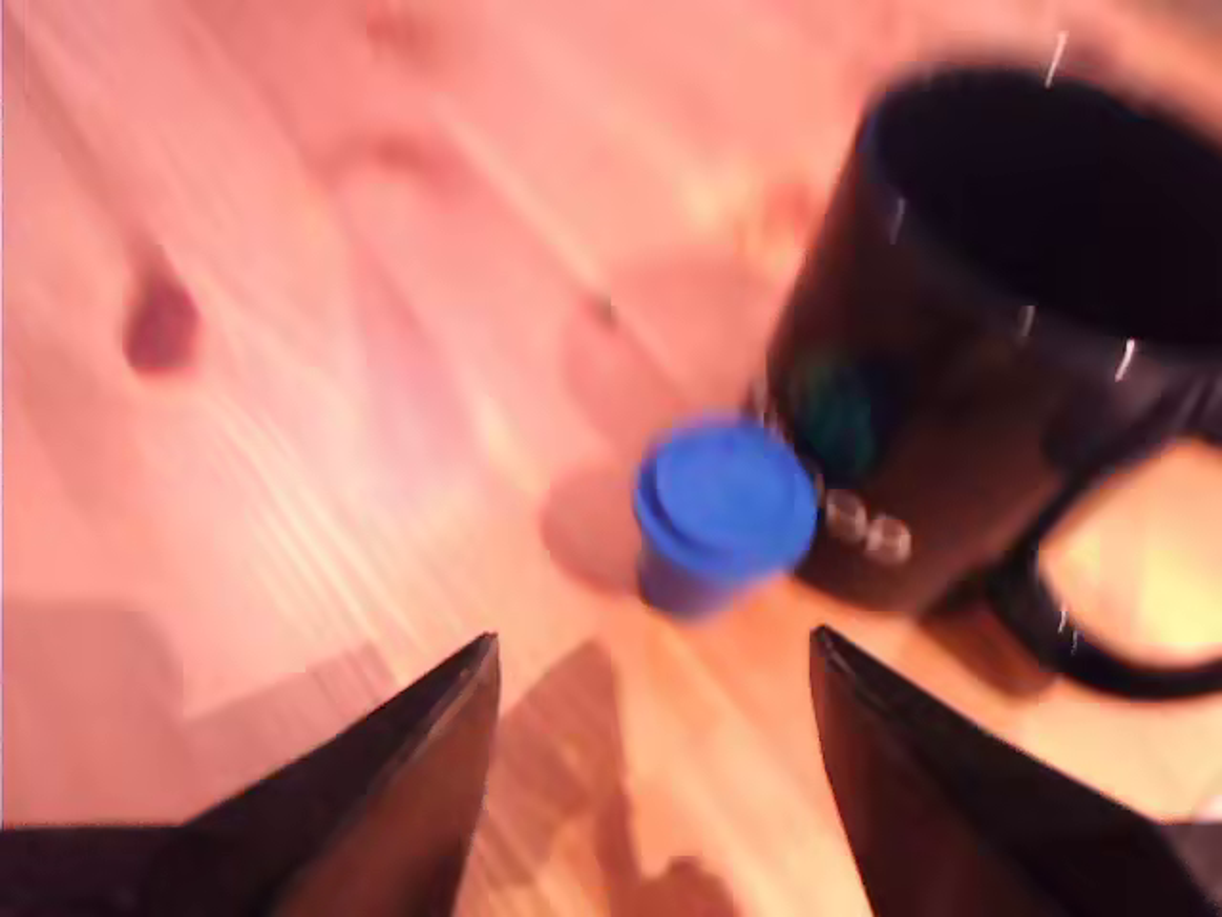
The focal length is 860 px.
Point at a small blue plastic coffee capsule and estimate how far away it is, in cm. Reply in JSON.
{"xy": [722, 501], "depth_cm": 16.3}
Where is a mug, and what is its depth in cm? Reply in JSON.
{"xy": [995, 348], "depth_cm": 14.2}
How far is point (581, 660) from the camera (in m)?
0.19
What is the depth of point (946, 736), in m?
0.09
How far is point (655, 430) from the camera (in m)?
0.23
